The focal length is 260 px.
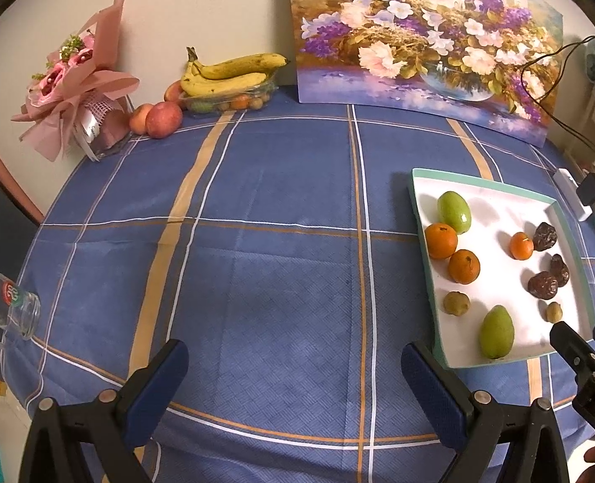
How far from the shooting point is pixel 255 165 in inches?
13.54

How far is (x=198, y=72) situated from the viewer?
41.7cm

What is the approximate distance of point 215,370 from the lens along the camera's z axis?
0.204 metres

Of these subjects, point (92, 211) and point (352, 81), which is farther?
point (352, 81)

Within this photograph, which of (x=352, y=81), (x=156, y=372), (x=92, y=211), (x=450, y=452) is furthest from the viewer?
(x=352, y=81)

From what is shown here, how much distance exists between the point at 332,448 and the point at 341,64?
53.7 centimetres

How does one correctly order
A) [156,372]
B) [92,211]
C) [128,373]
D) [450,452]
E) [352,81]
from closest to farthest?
1. [156,372]
2. [450,452]
3. [128,373]
4. [92,211]
5. [352,81]

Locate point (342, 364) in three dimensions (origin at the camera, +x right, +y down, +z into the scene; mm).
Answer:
(40, 106, 201)

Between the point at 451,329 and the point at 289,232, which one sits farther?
the point at 289,232

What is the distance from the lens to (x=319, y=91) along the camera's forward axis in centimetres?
42.0

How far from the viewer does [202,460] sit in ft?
0.502

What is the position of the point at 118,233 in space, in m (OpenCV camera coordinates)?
(-0.255, -0.017, 0.303)

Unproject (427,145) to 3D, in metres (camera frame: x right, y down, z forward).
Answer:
(0.205, -0.158, 0.351)

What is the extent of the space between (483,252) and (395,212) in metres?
0.120

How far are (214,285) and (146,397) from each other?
19.3cm

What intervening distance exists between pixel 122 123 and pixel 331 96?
439 millimetres

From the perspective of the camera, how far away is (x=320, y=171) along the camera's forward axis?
1.074 ft

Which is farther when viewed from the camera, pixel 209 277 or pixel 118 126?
pixel 118 126

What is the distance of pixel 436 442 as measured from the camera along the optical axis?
0.148 meters

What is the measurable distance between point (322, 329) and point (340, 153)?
0.241 metres

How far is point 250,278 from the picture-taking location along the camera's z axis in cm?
25.3

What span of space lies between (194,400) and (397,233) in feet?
0.886

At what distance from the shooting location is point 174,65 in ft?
1.423
